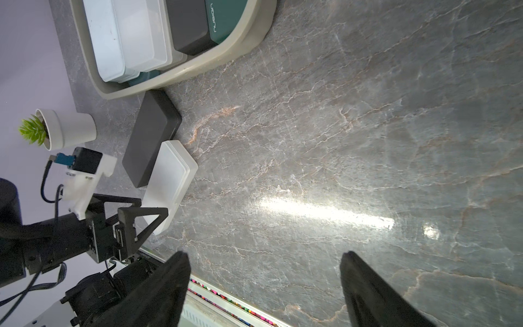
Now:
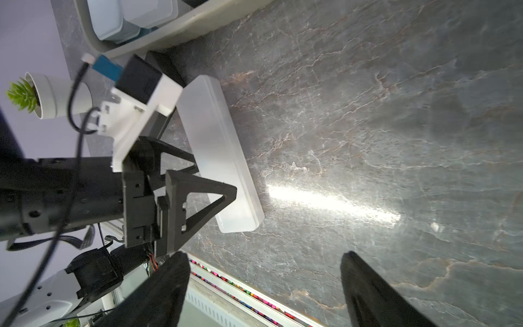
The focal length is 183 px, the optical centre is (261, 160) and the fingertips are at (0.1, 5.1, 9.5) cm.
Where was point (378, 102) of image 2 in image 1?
[344, 132]
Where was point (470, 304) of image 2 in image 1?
[440, 311]
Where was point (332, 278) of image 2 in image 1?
[320, 292]
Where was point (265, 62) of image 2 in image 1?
[249, 98]
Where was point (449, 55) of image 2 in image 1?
[396, 95]
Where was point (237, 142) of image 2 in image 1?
[228, 168]
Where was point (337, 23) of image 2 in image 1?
[305, 68]
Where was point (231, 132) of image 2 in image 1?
[222, 159]
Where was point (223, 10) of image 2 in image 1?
[208, 64]
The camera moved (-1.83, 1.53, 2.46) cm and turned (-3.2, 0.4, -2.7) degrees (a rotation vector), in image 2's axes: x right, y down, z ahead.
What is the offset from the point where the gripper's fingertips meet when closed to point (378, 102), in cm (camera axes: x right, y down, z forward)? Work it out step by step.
In image 1: (344, 132)
Lens distortion: small
Corrected for the turn = (344, 132) rotated by (3.2, -0.4, 2.7) degrees = (345, 126)
Disparity in x = 345 - 378 = -33 px
Pixels from centre = 345 - 261 = 84 px
Depth = (focal length × move right - pixels from centre × move ahead) / disparity = (183 × (-1.83) - 84 × 2.46) / (-33) = (-334.89 - 206.64) / (-33) = -541.53 / (-33) = 16.4 cm
Right of the camera ≈ 10.5 cm
Down from the camera ≈ -4.8 cm
Offset = (right, down, depth) - fingertips = (10.5, -4.8, 16.4) - (0.1, 5.1, 9.5) = (10.4, -9.9, 6.9) cm
Between the fingers? no
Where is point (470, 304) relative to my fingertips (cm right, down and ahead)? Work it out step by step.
In image 1: (440, 311)
Lens distortion: small
Corrected for the turn = (440, 311) rotated by (3.2, -0.4, 2.7) degrees = (423, 301)
Disparity in x = 423 - 470 = -47 px
Pixels from centre = 423 - 261 = 162 px
Depth = (focal length × move right - pixels from centre × move ahead) / disparity = (183 × (-1.83) - 162 × 2.46) / (-47) = (-334.89 - 398.52) / (-47) = -733.41 / (-47) = 15.6 cm
Right of the camera ≈ 17.8 cm
Down from the camera ≈ 11.5 cm
Offset = (right, down, depth) - fingertips = (17.8, 11.5, 15.6) - (0.1, 5.1, 9.5) = (17.7, 6.4, 6.1) cm
Between the fingers? no
